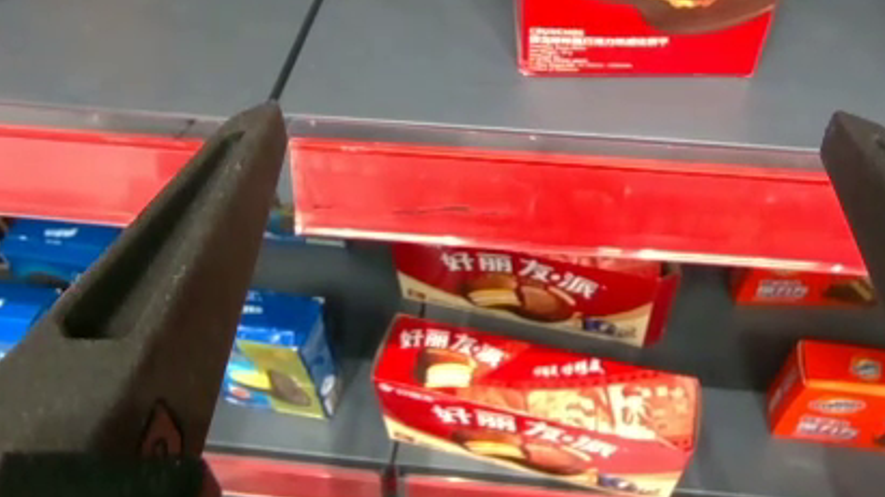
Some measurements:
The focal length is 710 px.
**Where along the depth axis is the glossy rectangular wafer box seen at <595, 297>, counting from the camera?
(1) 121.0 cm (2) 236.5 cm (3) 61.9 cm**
3

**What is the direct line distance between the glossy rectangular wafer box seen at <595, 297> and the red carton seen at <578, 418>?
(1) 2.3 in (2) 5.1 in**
2

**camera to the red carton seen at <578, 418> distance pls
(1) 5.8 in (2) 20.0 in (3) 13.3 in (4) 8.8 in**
2

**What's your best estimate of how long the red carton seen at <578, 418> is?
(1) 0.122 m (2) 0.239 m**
2

